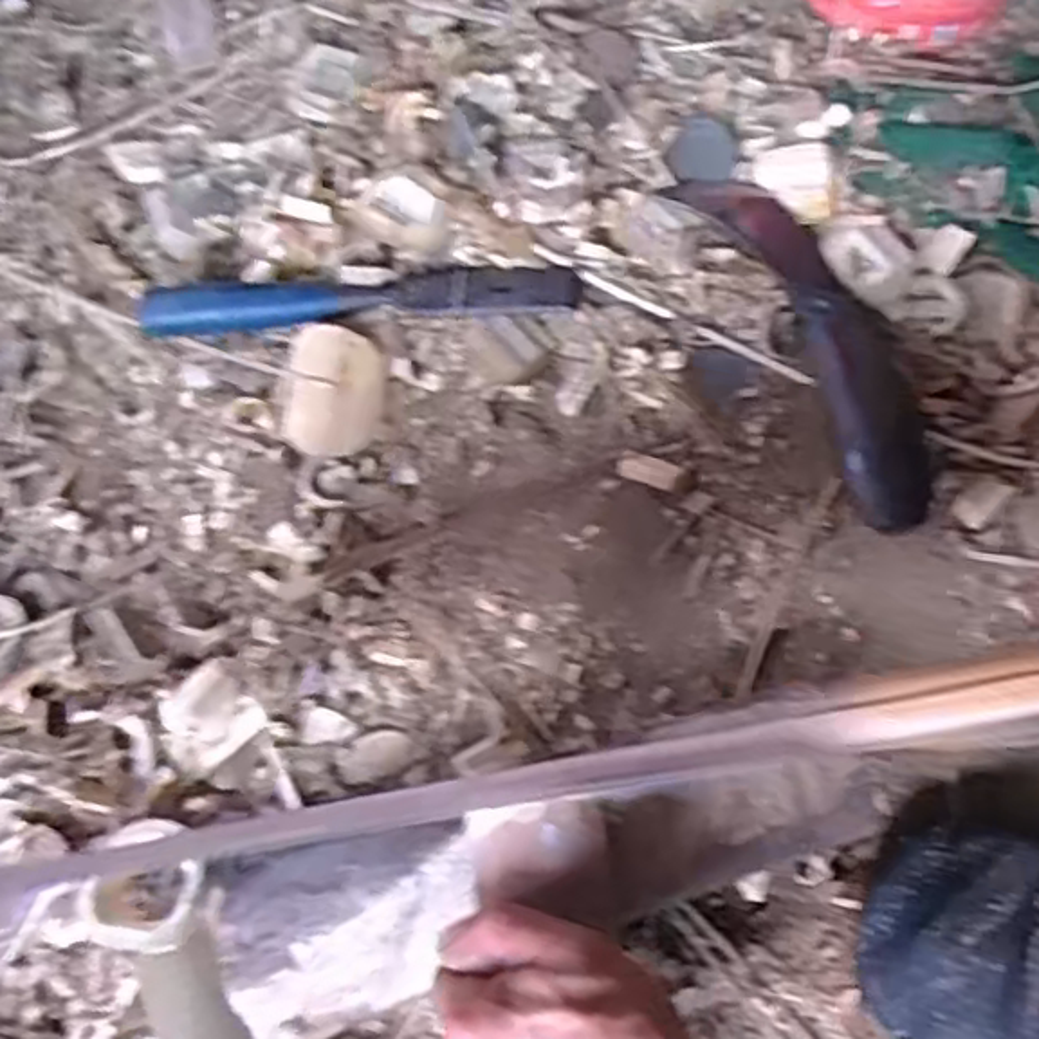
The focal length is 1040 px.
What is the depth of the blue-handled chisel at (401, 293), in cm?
55.2
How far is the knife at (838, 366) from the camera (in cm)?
54.3
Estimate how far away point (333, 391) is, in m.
0.537
